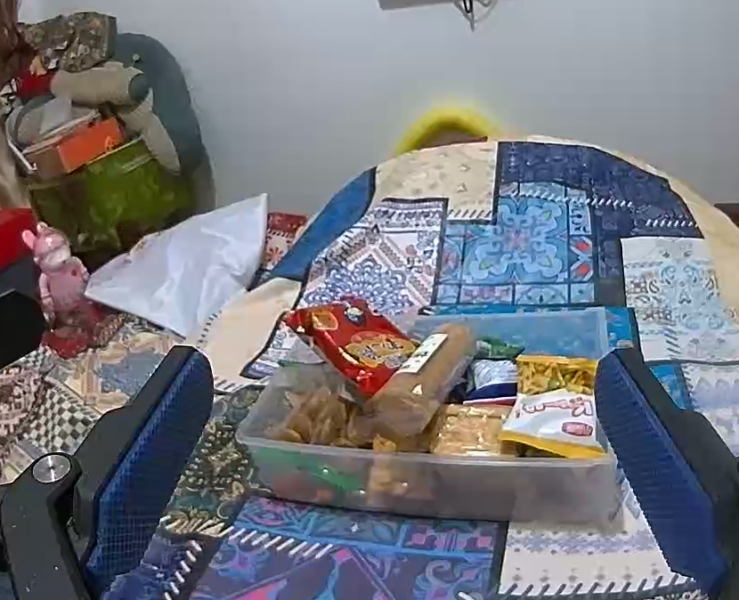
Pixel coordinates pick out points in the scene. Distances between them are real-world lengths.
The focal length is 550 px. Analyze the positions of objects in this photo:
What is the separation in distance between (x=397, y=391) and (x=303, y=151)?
60.71 inches

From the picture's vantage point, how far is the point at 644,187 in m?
0.709

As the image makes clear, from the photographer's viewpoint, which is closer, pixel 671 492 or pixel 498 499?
pixel 671 492

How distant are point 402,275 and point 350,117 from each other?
1.086 metres

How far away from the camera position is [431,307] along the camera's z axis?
2.015ft

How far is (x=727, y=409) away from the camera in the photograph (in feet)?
1.175

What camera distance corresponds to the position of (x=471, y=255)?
682mm

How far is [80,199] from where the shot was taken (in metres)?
1.567

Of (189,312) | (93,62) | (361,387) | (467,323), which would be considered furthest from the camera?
(93,62)

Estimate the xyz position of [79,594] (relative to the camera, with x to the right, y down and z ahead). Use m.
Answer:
(-0.037, 0.039, 0.056)

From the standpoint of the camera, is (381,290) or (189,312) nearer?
(381,290)

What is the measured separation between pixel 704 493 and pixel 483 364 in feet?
1.073

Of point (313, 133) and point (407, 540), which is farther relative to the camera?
point (313, 133)

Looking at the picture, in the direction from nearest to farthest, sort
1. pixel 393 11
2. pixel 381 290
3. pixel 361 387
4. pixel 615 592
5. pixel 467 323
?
pixel 615 592 < pixel 361 387 < pixel 467 323 < pixel 381 290 < pixel 393 11

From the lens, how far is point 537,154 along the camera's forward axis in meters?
0.768

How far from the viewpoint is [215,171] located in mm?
1921

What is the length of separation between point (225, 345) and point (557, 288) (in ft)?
1.296

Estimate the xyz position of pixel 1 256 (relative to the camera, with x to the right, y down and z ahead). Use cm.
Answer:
(-86.0, -6.6, 107.8)

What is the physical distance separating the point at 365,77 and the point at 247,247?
0.747m

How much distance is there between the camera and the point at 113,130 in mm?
1613

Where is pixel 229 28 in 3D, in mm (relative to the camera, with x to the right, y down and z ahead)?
(-471, -865, 1599)

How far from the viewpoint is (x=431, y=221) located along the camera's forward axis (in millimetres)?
717

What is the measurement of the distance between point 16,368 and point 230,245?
1.700 feet
